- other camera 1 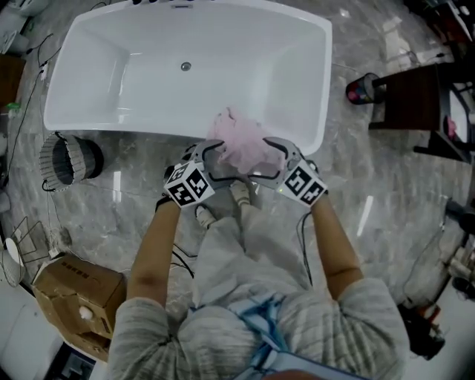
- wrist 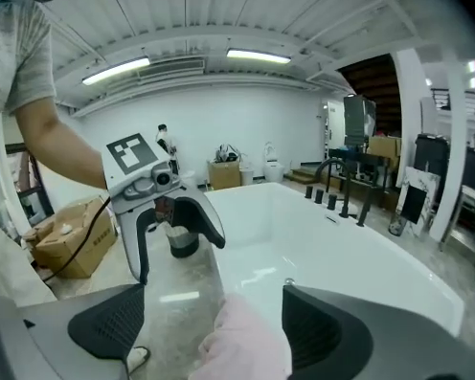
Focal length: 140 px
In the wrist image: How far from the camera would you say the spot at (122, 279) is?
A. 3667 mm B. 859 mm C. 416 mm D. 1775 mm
B
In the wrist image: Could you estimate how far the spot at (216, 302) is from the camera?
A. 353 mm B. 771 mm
B
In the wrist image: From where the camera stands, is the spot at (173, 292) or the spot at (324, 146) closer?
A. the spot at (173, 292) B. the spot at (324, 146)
A
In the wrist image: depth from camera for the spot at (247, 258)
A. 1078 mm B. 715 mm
A
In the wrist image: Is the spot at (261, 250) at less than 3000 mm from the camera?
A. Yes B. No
A
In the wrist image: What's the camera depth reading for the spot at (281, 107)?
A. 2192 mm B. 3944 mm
B
